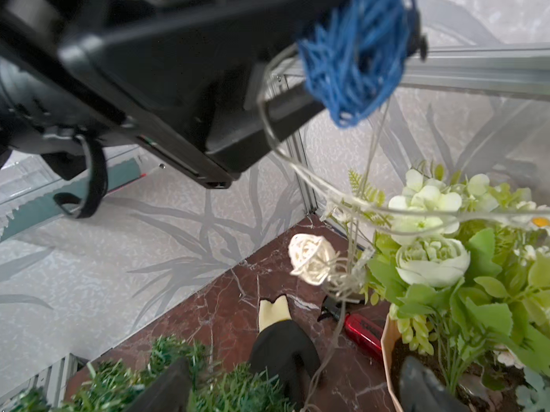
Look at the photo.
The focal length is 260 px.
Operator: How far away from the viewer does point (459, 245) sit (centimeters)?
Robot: 19.5 centimeters
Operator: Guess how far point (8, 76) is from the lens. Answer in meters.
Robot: 0.113 meters
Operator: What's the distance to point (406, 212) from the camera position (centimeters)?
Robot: 22.2 centimeters
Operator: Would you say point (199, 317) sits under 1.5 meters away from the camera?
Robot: Yes
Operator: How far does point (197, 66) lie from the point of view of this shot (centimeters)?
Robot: 7.2 centimeters
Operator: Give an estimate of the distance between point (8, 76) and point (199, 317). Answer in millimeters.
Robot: 597 millimeters
